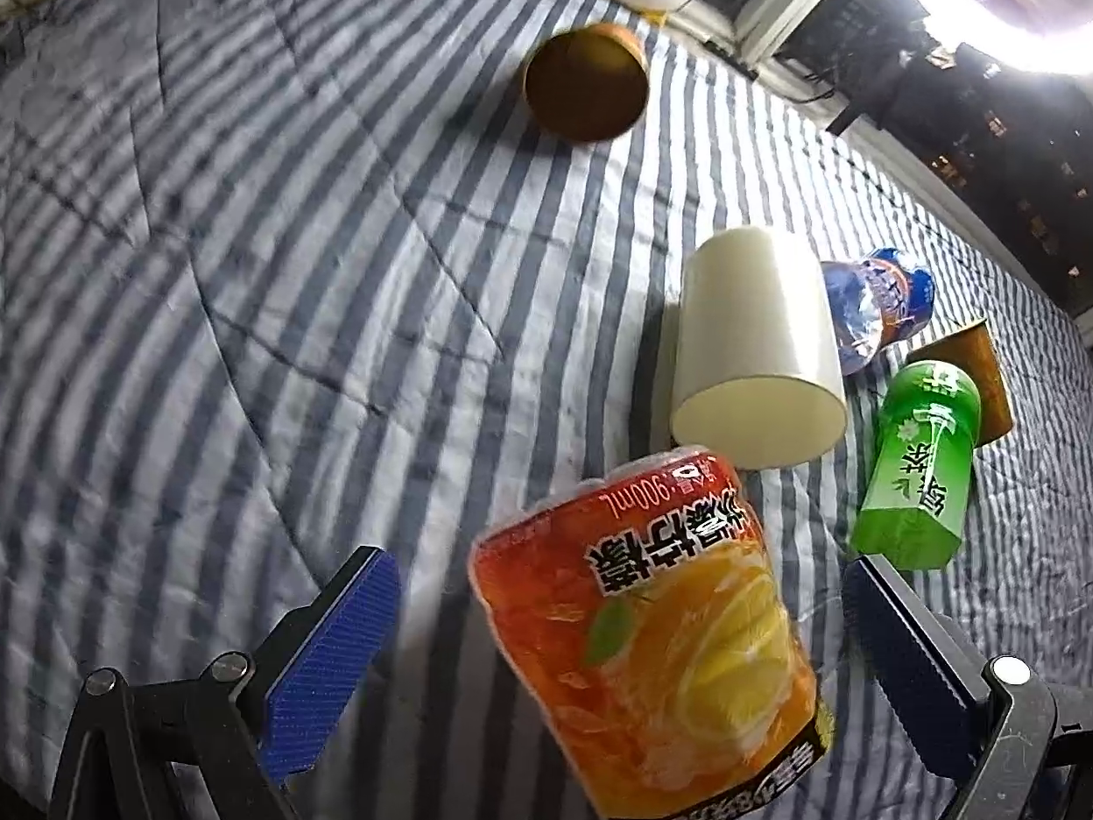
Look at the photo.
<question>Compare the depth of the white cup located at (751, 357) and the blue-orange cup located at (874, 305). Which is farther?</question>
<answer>blue-orange cup</answer>
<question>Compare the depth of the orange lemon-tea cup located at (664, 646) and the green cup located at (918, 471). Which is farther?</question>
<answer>green cup</answer>
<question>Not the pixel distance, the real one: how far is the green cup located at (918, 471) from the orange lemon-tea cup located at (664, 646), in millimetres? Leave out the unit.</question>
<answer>196</answer>
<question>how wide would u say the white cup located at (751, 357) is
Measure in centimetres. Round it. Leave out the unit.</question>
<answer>7</answer>
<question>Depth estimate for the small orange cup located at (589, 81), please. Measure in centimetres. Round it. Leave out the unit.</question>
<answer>28</answer>
